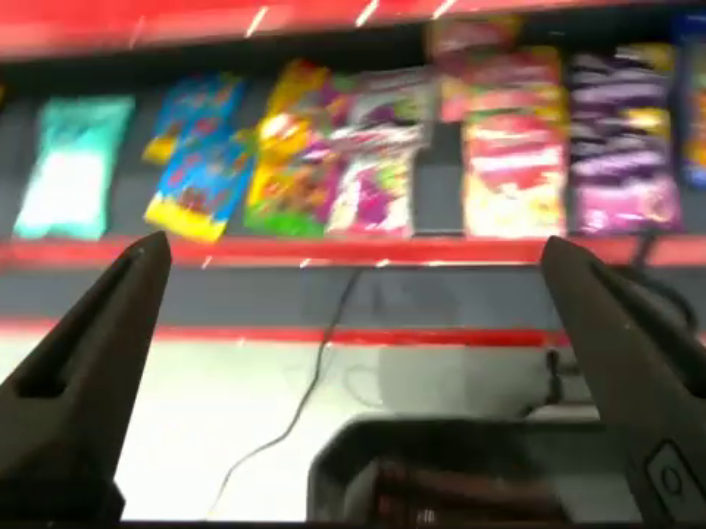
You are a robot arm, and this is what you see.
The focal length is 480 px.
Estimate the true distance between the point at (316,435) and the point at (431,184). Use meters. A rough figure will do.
The distance is about 0.64 meters.
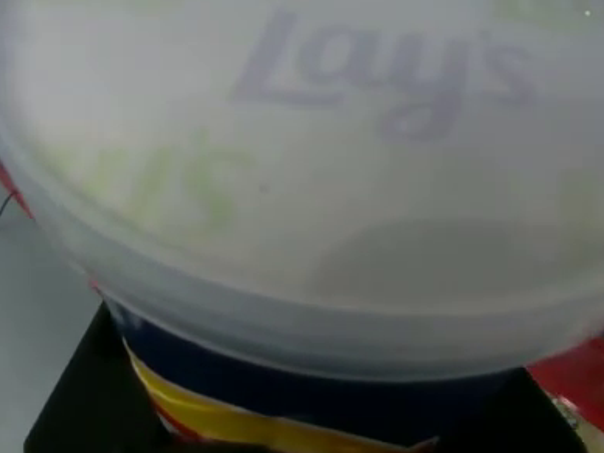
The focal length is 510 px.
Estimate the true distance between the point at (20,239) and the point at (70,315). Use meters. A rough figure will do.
The distance is about 0.30 meters.
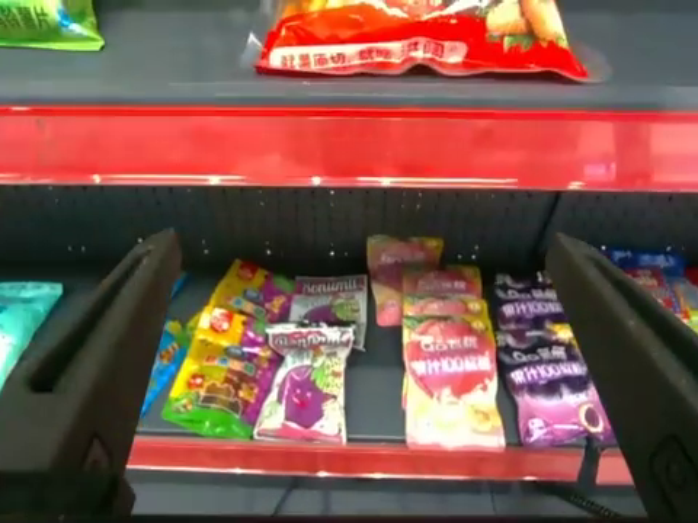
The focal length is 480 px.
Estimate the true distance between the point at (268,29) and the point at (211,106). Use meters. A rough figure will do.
The distance is about 0.07 meters.
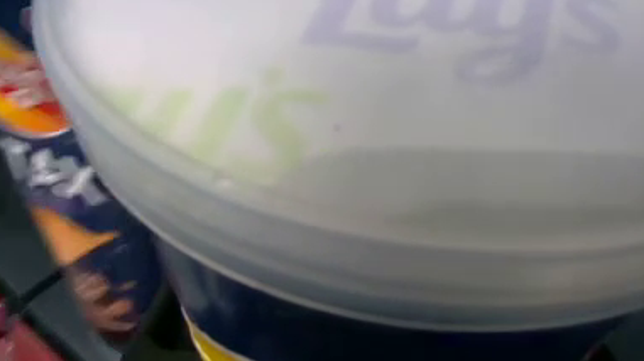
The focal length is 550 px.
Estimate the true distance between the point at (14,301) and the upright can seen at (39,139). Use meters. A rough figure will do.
The distance is about 0.17 meters.
